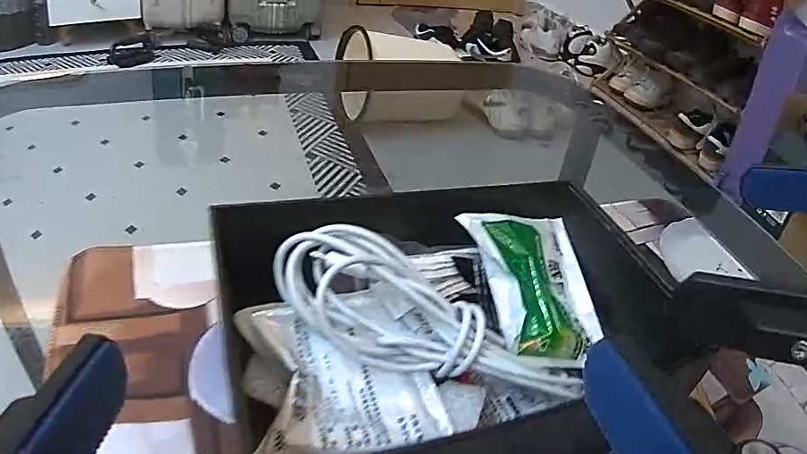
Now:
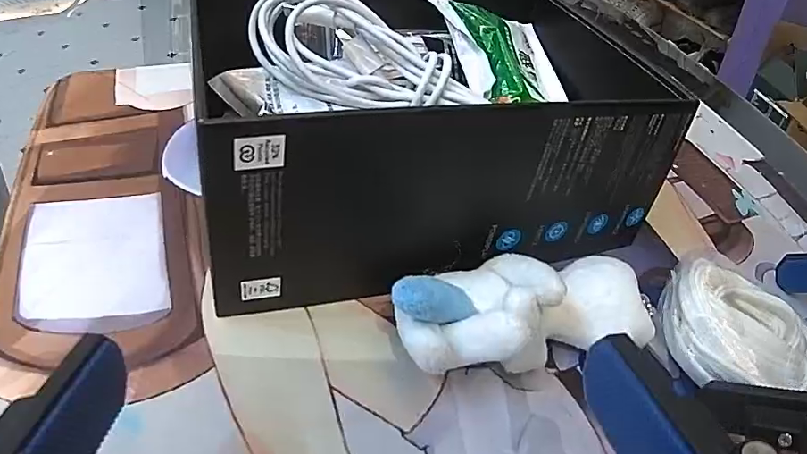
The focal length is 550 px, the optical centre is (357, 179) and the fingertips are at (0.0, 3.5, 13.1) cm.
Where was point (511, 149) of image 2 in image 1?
[535, 434]
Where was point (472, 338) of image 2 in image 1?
out of view
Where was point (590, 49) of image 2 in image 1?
[615, 254]
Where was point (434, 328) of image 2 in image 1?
out of view
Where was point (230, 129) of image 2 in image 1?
out of view
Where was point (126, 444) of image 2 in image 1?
out of view
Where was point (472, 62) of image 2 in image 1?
[502, 288]
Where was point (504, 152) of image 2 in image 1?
[528, 437]
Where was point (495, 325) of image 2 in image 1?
out of view
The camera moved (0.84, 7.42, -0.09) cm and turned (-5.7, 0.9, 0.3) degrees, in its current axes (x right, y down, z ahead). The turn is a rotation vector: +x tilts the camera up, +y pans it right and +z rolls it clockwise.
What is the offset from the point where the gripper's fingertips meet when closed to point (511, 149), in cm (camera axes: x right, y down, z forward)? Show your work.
Match in image 1: (535, 434)
Lens distortion: too large to triangulate
Estimated depth ≈ 16.3 cm
Right of the camera = (x − centre x) × depth ÷ focal length = (511 − 357) × 16.3 ÷ 550 = 4.6 cm
Down from the camera = (y − centre y) × depth ÷ focal length = (149 − 179) × 16.3 ÷ 550 = -0.9 cm
Offset = (right, down, depth) − fingertips = (4.6, -0.9, 16.3) − (0.0, 3.5, 13.1) = (4.6, -4.4, 3.2) cm
Would closing now pinch that exact spot? no
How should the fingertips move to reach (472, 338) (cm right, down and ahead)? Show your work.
Match in image 1: out of view, so can't triangulate
Estimated depth ≈ 14.8 cm
Right of the camera ≈ 3.2 cm
Down from the camera ≈ 4.5 cm
Offset = (right, down, depth) − fingertips = (3.2, 4.5, 14.8) − (0.0, 3.5, 13.1) = (3.2, 1.0, 1.7) cm
Would closing now pinch that exact spot? maybe
